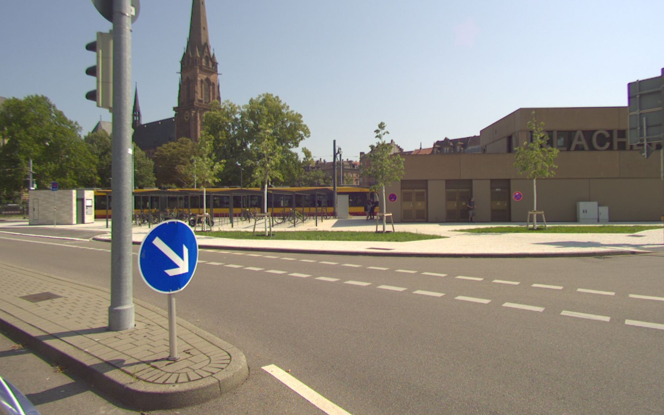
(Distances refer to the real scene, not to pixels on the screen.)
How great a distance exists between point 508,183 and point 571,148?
465 centimetres

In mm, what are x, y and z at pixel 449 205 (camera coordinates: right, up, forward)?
(7999, 151, 27919)

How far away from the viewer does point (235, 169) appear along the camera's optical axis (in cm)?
7266

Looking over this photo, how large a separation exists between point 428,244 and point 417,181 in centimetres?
1346

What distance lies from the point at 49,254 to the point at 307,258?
8.27 meters

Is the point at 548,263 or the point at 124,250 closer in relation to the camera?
the point at 548,263

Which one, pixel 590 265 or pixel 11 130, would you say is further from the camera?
pixel 11 130

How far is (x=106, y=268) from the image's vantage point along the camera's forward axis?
9.50 m

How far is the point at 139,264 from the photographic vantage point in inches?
398

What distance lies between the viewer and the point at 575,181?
2704 centimetres

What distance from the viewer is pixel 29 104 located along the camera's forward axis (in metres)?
72.2

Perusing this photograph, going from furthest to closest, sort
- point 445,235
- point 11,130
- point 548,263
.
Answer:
point 11,130
point 445,235
point 548,263

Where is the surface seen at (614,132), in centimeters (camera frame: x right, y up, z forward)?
(1881, 483, 2693)

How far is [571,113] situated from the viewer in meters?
27.0

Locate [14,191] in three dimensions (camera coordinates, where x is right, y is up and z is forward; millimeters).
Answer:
(-59626, 2985, 78042)

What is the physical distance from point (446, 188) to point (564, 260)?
17.6 m

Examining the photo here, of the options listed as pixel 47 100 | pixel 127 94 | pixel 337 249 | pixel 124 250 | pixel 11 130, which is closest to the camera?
pixel 127 94

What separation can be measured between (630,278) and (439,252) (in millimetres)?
4841

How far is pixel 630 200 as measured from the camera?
2688 cm

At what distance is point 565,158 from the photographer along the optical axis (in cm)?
2708

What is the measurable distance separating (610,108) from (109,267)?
3028cm

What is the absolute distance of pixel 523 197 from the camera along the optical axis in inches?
1074

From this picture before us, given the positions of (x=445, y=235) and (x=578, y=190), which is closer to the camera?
(x=445, y=235)
